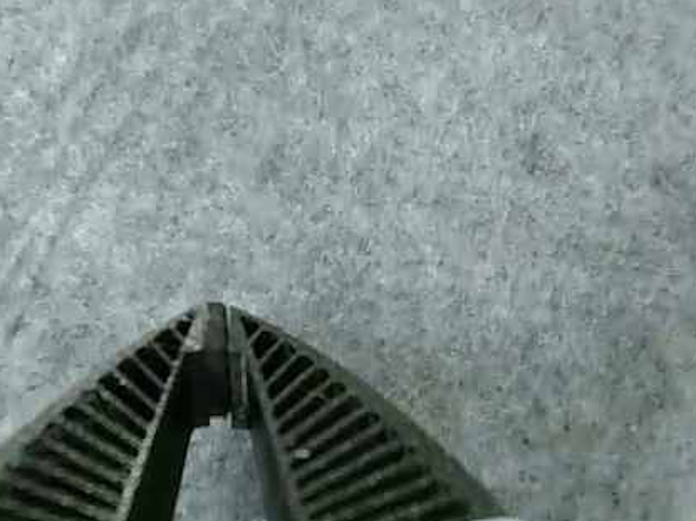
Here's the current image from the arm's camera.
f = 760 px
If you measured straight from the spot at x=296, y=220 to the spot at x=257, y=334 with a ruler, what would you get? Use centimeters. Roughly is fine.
around 4 centimeters
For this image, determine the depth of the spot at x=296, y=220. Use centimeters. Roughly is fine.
around 15 centimeters
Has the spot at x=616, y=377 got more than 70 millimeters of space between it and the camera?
yes
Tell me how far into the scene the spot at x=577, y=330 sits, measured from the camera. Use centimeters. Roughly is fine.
around 16 centimeters
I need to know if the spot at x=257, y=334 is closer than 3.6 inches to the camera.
no
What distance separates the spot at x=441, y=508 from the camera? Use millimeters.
around 87 millimeters
